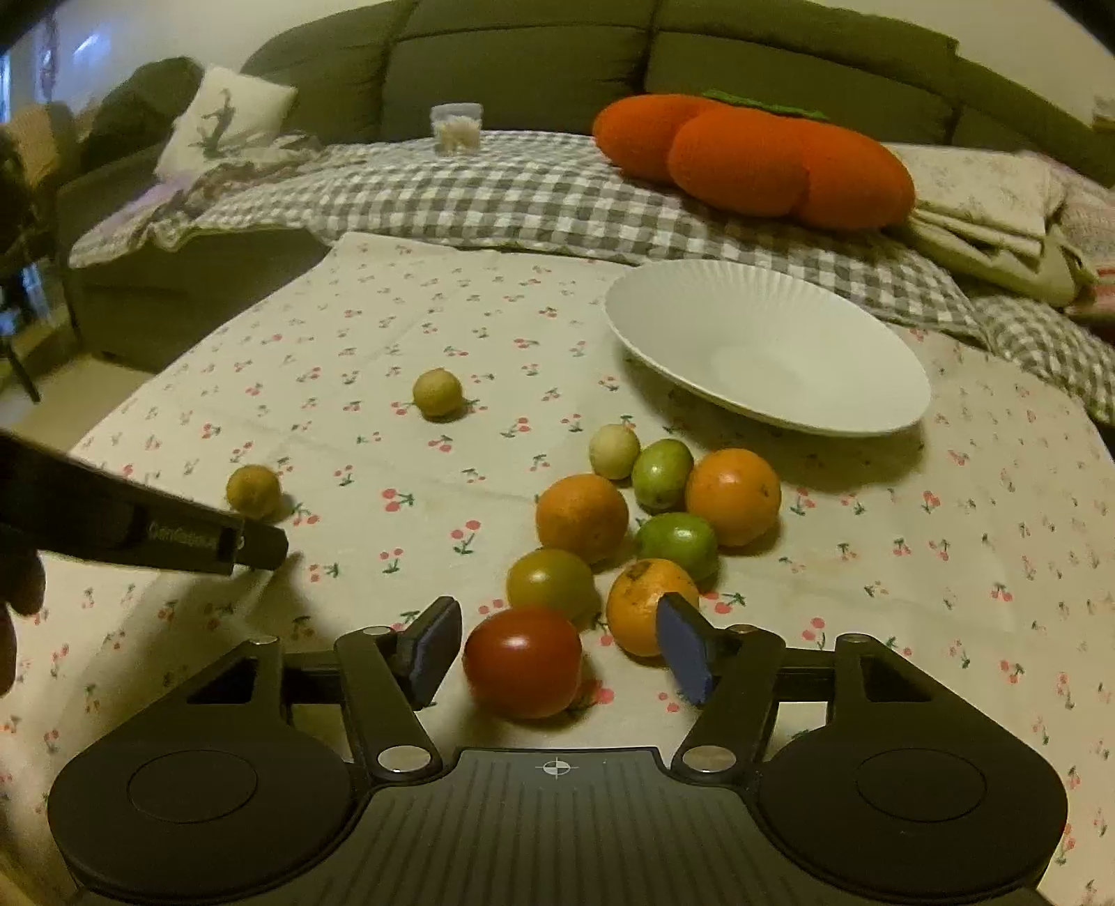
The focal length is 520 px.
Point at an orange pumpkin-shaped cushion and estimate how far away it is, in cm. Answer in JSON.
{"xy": [753, 157], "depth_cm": 36.3}
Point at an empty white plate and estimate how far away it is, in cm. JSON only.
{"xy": [802, 307], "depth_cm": 34.2}
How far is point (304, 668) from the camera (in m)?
0.082
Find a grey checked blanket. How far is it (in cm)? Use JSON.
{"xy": [488, 196], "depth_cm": 46.1}
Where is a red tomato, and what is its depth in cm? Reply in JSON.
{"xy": [523, 661], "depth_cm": 14.4}
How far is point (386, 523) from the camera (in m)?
0.223
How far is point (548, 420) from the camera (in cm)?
27.5
